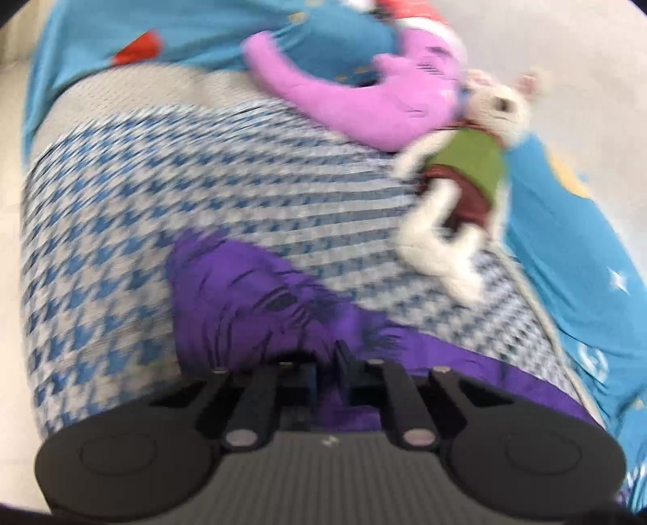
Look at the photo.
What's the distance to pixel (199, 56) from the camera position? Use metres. approx. 0.261 metres
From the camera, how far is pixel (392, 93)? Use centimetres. approx. 34.2 centimetres
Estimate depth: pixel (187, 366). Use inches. approx. 5.6 inches
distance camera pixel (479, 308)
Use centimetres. approx. 30.1 centimetres
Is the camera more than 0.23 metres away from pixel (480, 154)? yes
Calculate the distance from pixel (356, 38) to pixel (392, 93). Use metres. approx. 0.110 metres
